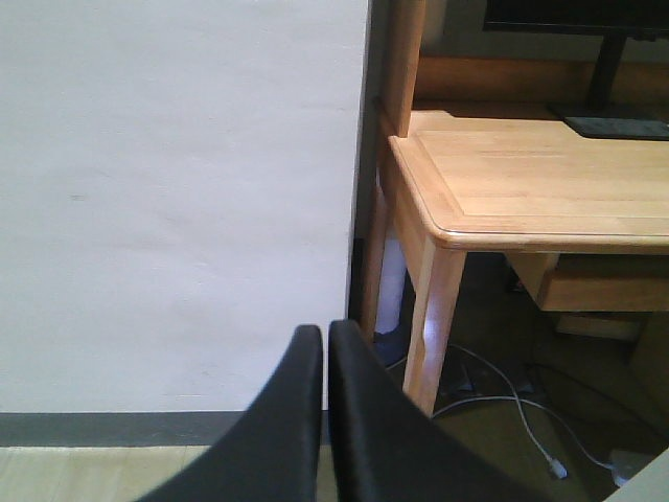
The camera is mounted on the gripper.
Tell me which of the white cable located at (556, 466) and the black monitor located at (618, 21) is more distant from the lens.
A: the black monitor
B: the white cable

B

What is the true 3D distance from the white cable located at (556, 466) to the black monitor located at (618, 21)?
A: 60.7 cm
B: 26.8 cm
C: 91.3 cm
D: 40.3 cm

C

